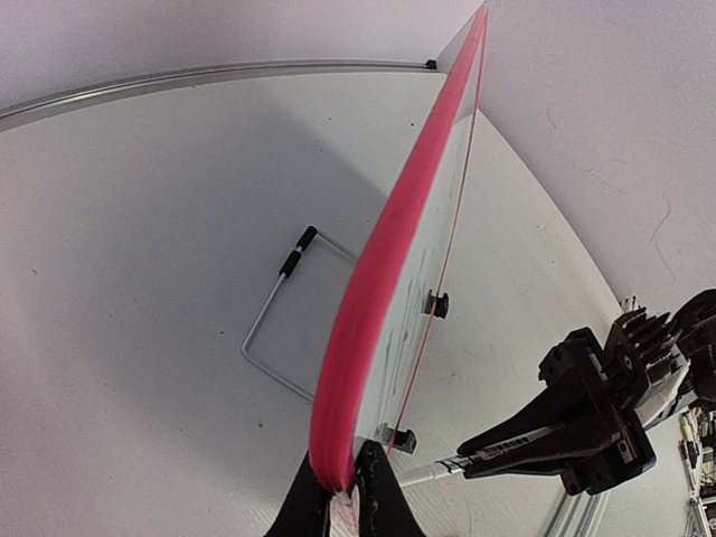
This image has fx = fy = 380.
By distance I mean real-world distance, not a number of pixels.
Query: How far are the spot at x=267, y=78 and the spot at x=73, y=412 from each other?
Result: 0.480 metres
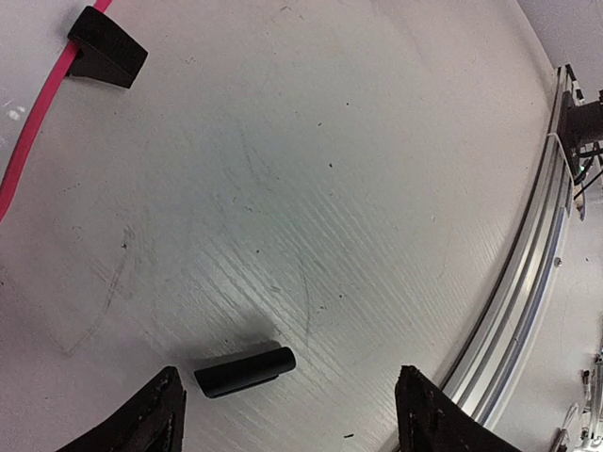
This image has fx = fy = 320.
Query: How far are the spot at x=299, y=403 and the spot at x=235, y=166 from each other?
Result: 0.114 metres
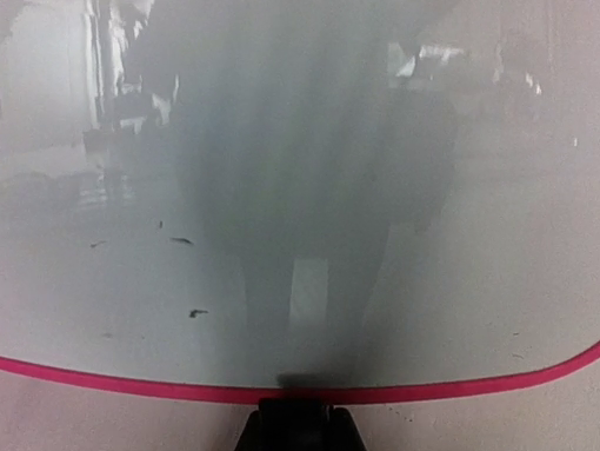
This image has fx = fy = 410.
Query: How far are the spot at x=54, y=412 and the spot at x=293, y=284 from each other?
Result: 0.085 metres
